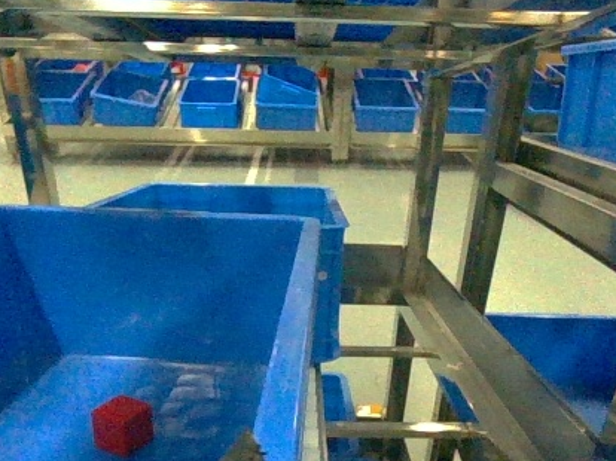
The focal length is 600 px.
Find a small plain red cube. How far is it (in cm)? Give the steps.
Pixel: (122, 424)
Edge pixels: (92, 426), (152, 426)
Apparent size = 152 − 92 = 60 px
Real size ≈ 4.9 cm
Depth = focal length × real size / apparent size = 600 × 4.9 / 60 = 49.0 cm
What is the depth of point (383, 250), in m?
1.078
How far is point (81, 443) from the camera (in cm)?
51.8
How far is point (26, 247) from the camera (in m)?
0.640
